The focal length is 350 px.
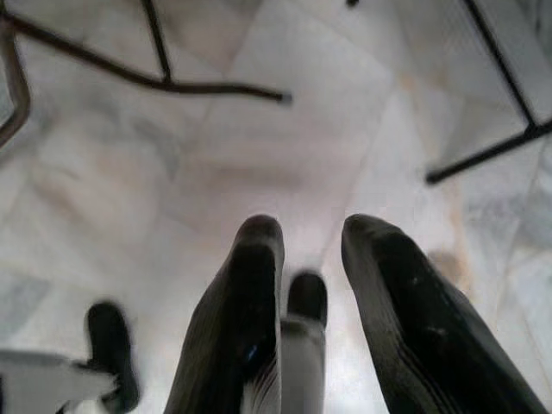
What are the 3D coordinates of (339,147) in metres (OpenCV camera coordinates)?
(0.123, -0.114, 0.678)

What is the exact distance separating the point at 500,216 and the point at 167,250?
643 mm

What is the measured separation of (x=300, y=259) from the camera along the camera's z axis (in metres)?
0.649

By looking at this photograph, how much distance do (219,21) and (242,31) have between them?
0.209 ft

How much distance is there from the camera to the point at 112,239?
66.1 cm

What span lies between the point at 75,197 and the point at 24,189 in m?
0.108

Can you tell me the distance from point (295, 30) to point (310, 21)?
3.9 cm

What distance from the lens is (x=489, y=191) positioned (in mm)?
674

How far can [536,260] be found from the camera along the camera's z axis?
65.8 centimetres

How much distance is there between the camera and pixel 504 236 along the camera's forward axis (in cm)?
65.9

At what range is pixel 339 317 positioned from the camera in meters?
0.631

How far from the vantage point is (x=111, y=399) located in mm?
574

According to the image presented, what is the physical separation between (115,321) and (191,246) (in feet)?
0.609

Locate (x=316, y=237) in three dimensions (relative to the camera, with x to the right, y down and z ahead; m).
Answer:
(0.075, 0.060, 0.653)

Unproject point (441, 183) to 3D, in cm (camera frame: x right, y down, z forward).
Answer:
(32.0, -4.4, 67.3)

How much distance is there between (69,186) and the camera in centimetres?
68.3

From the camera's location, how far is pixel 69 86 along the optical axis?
0.748 meters

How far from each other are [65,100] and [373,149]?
0.652 meters
